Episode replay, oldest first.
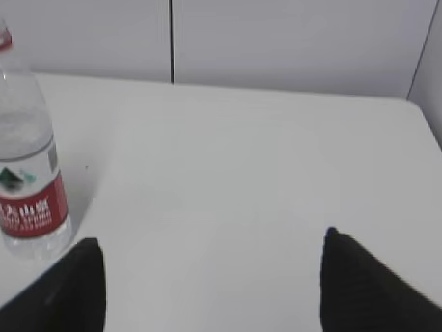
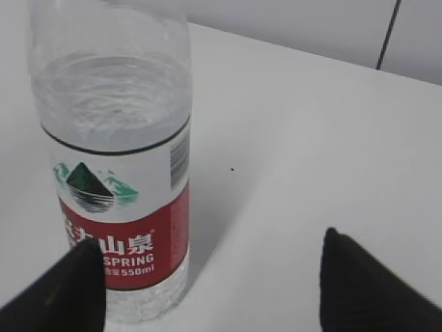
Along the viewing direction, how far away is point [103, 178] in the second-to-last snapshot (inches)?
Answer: about 21.8 inches
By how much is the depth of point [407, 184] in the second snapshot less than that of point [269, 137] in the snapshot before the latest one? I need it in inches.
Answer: 10.8 inches
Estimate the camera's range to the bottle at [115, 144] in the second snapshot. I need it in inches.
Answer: about 6.9 inches
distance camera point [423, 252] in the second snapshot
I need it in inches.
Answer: about 12.2 inches
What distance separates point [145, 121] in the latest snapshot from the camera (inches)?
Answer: about 6.9 inches
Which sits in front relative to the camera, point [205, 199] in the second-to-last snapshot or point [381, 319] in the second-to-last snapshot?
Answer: point [381, 319] in the second-to-last snapshot
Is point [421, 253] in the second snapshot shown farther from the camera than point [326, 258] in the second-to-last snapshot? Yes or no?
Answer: yes
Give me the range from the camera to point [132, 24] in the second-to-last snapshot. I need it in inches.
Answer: about 27.5 inches
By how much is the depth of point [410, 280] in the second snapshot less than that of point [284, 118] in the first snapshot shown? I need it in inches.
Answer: 15.0 inches
